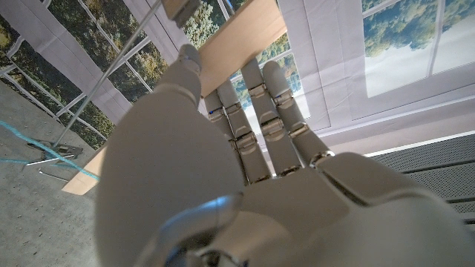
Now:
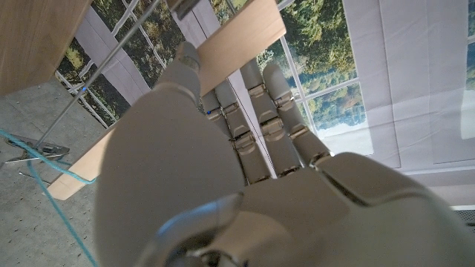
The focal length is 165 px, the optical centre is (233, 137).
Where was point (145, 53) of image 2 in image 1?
[88, 27]
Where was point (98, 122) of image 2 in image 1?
[41, 110]
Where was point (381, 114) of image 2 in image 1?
[312, 81]
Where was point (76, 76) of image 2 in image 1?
[4, 57]
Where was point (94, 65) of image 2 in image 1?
[26, 42]
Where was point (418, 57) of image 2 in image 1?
[332, 30]
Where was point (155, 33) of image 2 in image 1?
[96, 4]
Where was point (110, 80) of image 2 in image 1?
[49, 60]
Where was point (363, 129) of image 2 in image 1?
[300, 95]
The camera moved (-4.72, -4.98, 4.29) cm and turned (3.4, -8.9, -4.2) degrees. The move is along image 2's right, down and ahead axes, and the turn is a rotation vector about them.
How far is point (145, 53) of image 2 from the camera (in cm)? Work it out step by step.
Same point in image 1: (88, 27)
Lens distortion: small, but non-square pixels can throw off triangulation
Estimated depth ≈ 50.6 cm
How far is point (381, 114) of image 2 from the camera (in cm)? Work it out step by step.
Same point in image 1: (312, 81)
Lens distortion: small
With the camera's turn undone = (312, 81) rotated by (-3.4, 8.9, 4.2) degrees = (348, 94)
Parallax in x = 348 − 381 = -33 px
Pixels from centre = 348 − 233 = 115 px
Depth = (focal length × move right − pixels from centre × move ahead) / parallax = (165 × (-4.72) − 115 × 4.29) / (-33) = (-778.8 − 493.35) / (-33) = -1272.15 / (-33) = 38.6 cm
